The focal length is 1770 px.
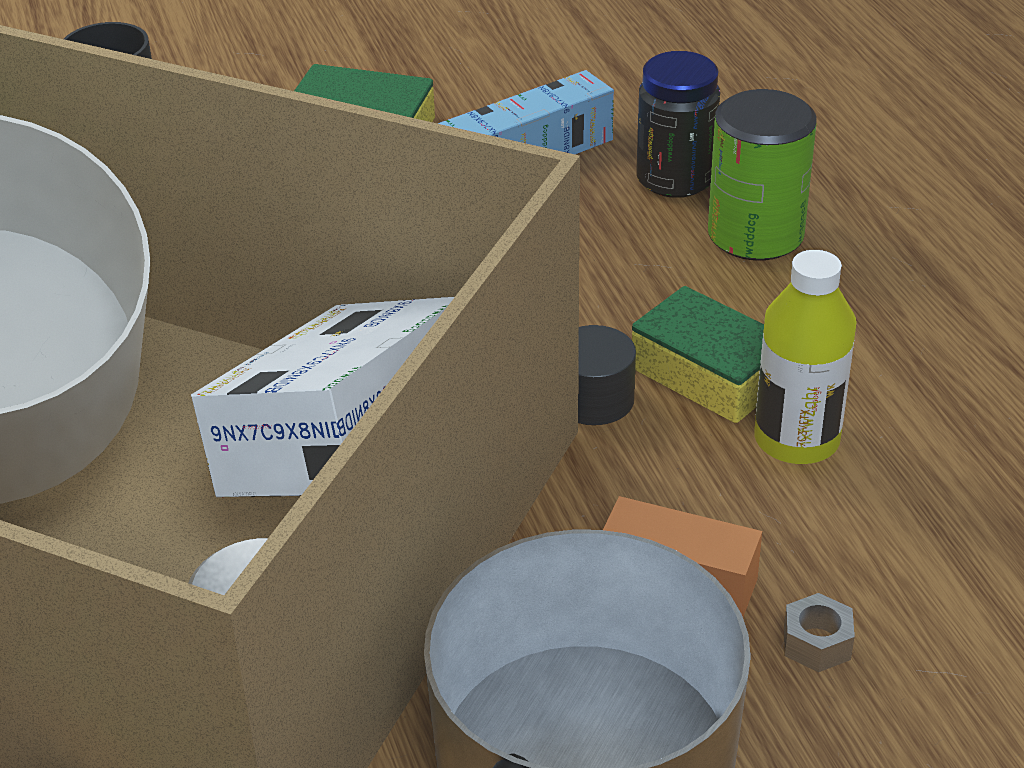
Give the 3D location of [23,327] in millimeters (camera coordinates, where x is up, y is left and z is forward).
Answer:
(35, 300, 1086)

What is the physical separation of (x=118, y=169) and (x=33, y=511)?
0.244 metres

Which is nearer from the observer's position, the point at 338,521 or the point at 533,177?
the point at 338,521

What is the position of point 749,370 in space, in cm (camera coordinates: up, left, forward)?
(0.9, -15.8, 117.7)

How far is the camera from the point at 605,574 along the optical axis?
1.004 m

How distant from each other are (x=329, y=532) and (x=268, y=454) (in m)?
0.161

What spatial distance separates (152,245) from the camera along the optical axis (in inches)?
49.03

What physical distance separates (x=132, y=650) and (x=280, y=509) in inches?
12.40

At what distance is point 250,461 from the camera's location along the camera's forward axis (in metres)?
1.008

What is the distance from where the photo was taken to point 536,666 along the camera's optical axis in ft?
3.382

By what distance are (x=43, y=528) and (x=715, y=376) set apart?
450mm

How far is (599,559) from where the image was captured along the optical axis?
0.997 metres

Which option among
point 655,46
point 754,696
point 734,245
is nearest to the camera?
point 754,696

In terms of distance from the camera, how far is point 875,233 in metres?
1.364

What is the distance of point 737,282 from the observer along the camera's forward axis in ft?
4.328

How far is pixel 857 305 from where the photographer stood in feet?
4.249

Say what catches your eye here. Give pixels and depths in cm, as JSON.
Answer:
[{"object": "sponge", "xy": [701, 352], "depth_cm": 119.3}, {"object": "nut", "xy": [823, 619], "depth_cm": 104.8}]

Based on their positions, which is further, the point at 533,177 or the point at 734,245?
the point at 734,245
